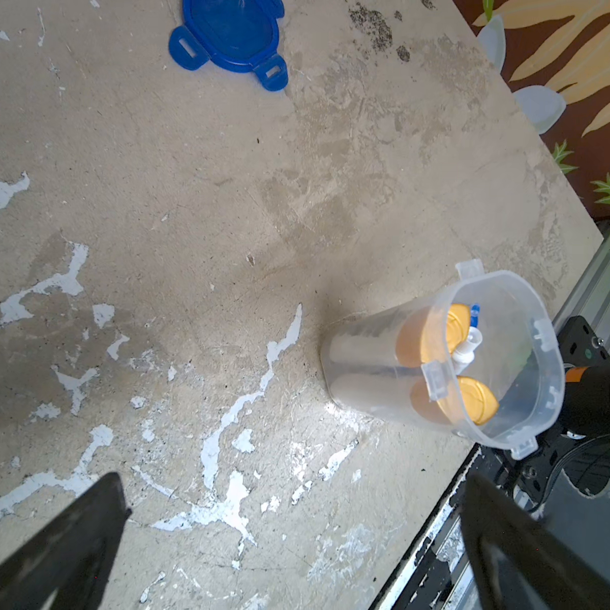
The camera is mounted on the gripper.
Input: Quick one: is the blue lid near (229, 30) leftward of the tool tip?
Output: Yes.
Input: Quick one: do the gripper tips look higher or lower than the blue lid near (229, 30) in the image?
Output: Lower.
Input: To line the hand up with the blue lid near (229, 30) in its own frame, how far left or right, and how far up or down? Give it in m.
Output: Left 0.055 m, up 0.152 m.
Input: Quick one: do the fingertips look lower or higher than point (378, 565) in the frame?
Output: Higher.
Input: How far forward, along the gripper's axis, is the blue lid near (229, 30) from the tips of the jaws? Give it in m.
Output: Approx. 0.308 m.
